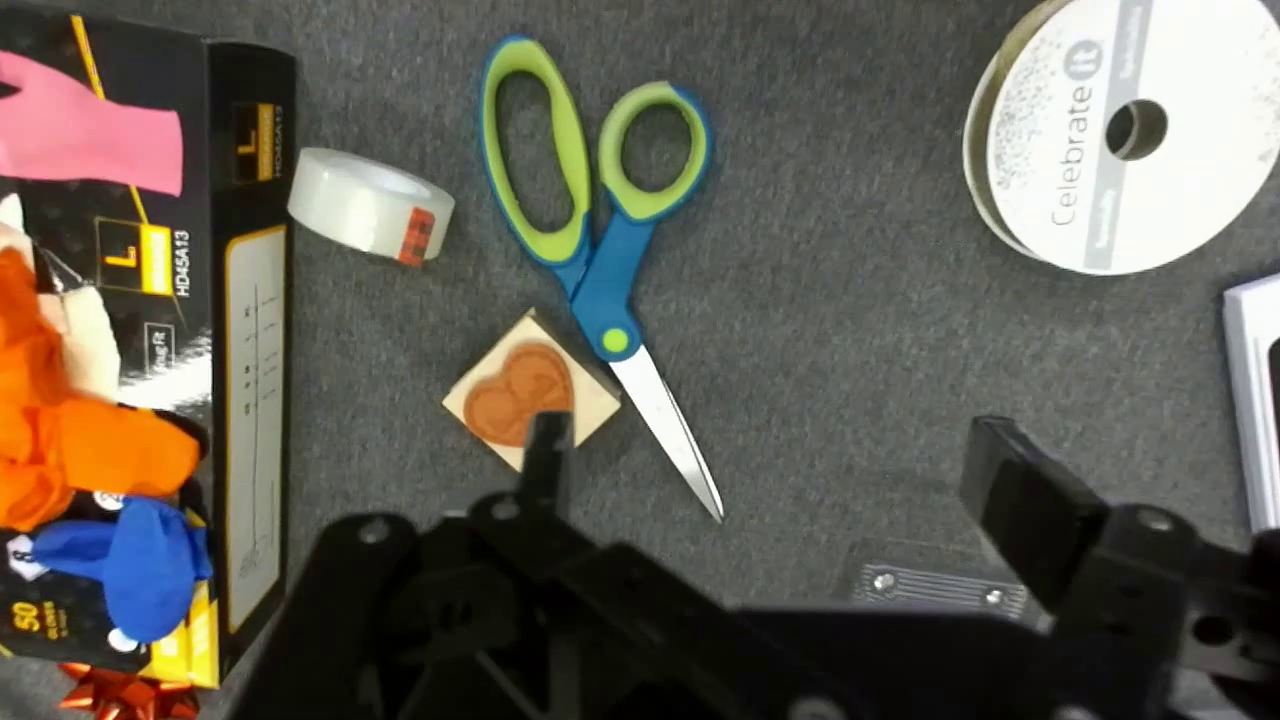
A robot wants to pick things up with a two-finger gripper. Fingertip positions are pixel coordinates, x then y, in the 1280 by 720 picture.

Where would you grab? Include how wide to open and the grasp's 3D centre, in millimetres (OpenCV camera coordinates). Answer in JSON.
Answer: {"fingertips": [[367, 258], [396, 139]], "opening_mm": 45, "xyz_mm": [-93, -59, 264]}

